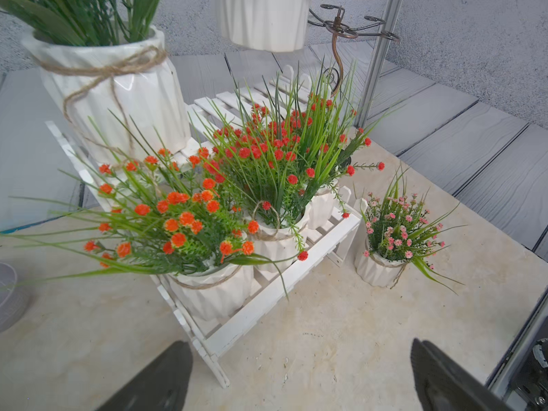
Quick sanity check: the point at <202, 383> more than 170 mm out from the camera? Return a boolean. True
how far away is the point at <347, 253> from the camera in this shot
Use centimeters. 48.0 cm
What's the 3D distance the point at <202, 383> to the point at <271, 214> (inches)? 10.5 in
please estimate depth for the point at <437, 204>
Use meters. 0.595 m
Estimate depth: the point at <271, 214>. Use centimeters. 24.5 cm
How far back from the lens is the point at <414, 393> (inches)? 12.6 in
